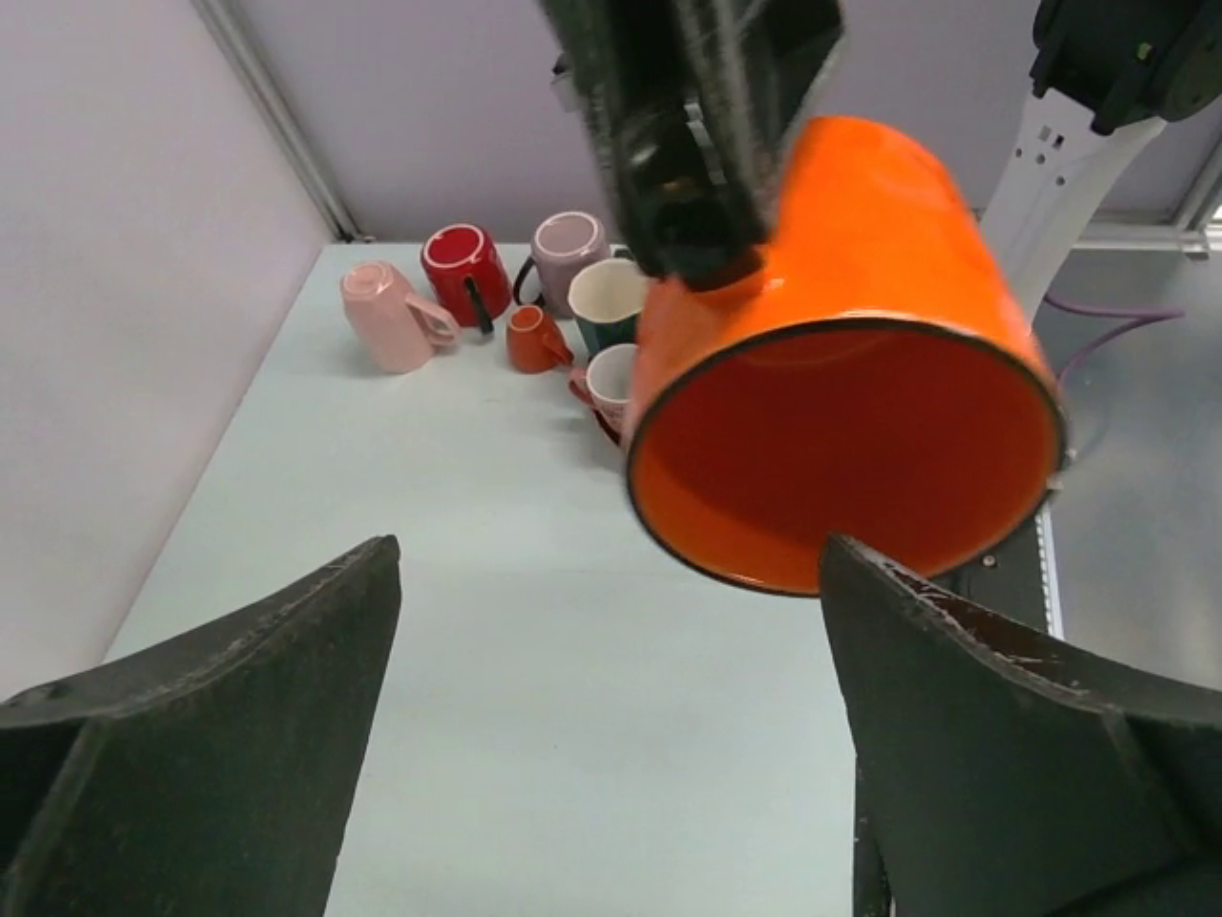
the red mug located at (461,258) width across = 8.0 centimeters.
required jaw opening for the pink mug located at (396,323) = 8.3 centimeters.
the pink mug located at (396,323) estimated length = 12.3 centimeters.
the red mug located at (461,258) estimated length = 12.2 centimeters.
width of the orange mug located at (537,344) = 6.0 centimeters.
